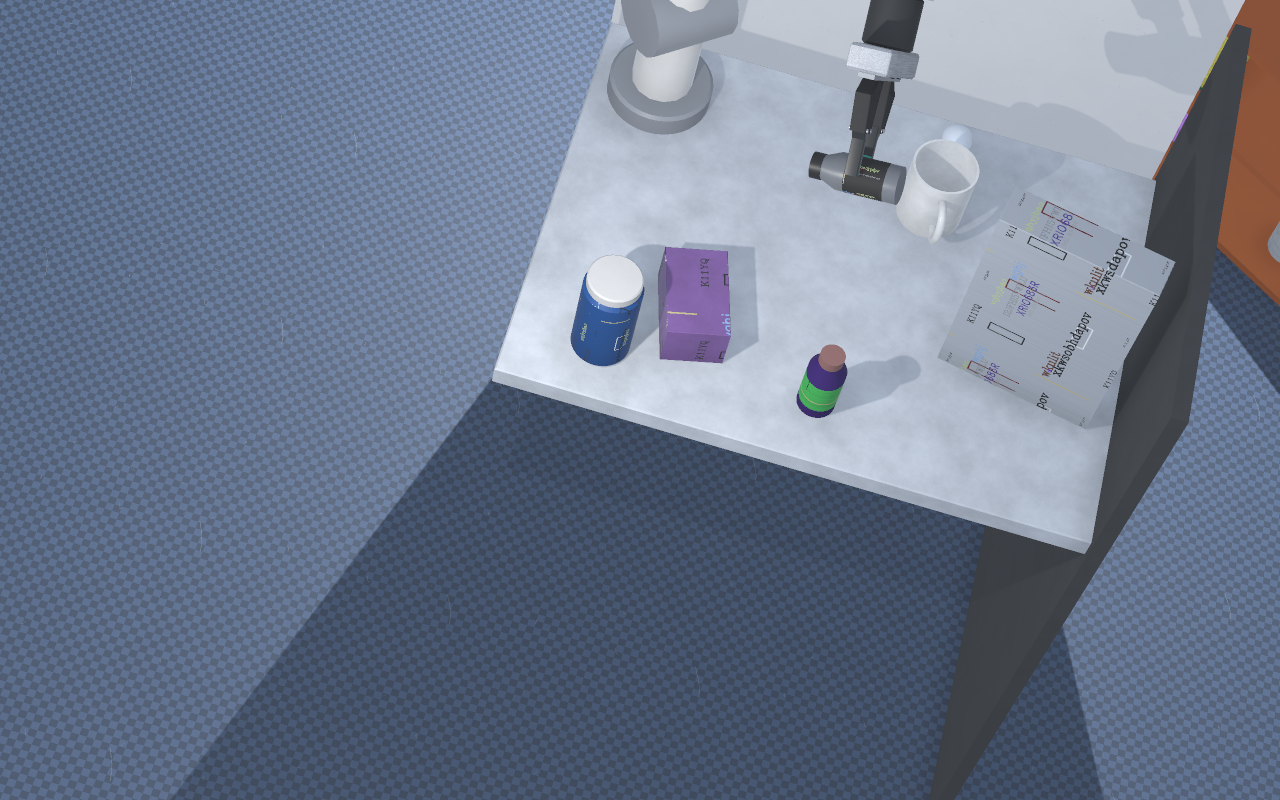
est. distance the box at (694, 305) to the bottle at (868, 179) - 0.3 m
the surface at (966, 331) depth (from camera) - 3.2 m
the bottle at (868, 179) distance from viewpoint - 2.9 m
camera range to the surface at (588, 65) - 4.5 m
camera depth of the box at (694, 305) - 3.2 m
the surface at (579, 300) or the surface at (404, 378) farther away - the surface at (404, 378)
